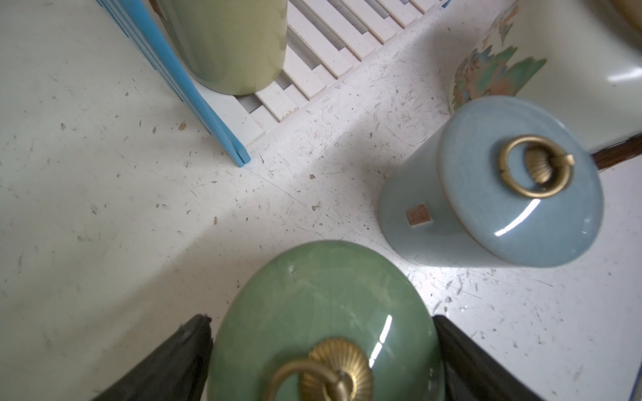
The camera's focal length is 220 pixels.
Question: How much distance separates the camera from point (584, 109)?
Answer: 13.9 cm

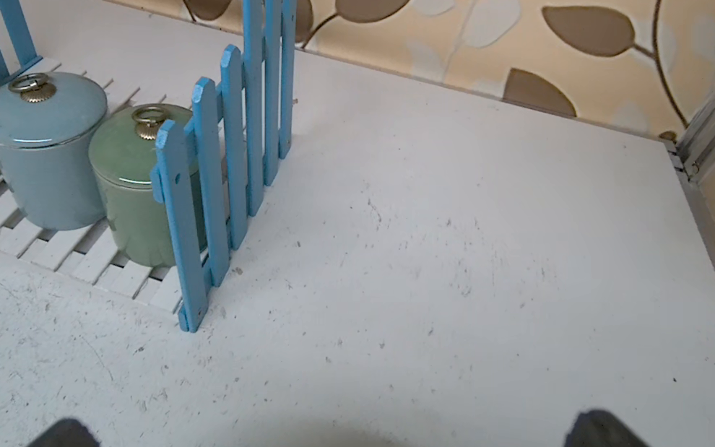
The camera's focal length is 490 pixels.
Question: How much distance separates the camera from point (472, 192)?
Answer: 49.7 cm

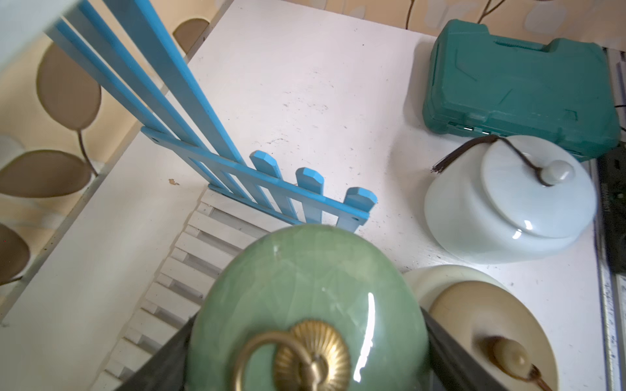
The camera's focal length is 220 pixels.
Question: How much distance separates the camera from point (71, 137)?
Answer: 32.0 cm

